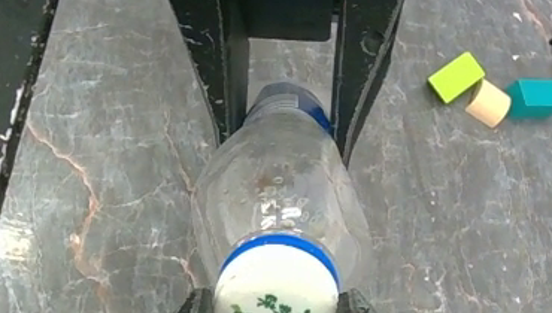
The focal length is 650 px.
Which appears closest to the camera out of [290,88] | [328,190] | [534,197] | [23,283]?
[328,190]

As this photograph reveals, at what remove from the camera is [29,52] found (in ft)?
1.331

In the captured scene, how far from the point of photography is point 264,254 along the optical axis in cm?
14.9

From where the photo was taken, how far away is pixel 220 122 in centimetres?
26.0

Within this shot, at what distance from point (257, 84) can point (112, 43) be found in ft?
0.328

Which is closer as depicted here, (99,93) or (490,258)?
(99,93)

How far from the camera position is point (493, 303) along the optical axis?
1.548ft

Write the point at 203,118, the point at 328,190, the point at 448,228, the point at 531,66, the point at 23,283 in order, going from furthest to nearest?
the point at 531,66, the point at 448,228, the point at 203,118, the point at 23,283, the point at 328,190

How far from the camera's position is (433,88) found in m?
0.513

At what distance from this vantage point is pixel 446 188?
0.497 meters

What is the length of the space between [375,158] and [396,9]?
0.261m

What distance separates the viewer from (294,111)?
0.774ft

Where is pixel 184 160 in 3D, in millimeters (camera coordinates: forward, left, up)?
(419, 59, -3)

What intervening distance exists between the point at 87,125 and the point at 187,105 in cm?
6.8

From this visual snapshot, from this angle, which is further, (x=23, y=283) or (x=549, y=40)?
(x=549, y=40)

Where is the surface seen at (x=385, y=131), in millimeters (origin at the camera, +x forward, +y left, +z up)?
(494, -83, 18)

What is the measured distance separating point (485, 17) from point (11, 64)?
40.2 cm

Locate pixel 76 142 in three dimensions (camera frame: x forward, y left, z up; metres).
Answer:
(0.395, 0.121, 0.008)

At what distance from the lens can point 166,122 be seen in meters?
0.424

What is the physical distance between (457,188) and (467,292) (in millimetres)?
83

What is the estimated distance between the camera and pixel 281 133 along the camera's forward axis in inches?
8.55

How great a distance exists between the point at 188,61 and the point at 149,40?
29mm

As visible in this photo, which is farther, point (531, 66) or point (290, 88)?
point (531, 66)
